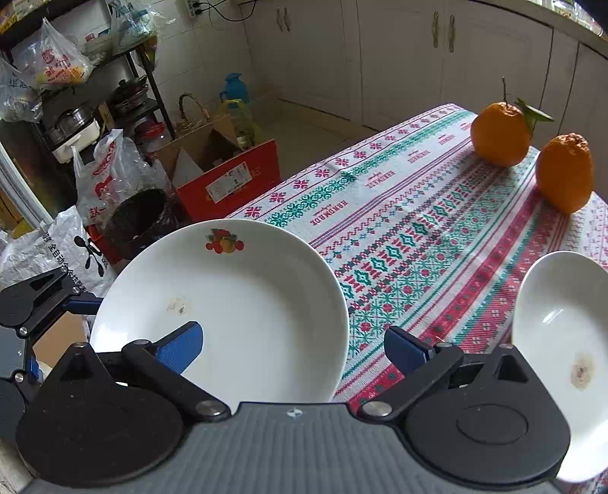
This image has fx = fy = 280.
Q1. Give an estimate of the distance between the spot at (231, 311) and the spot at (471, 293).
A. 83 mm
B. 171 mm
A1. B. 171 mm

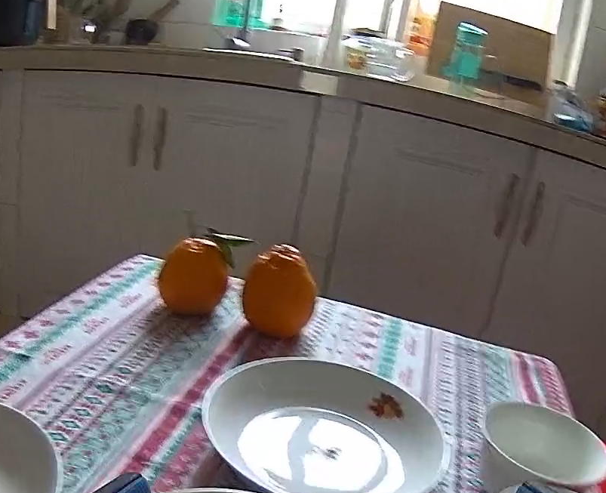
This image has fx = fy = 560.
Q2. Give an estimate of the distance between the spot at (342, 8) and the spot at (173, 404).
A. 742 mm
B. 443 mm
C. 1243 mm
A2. C. 1243 mm

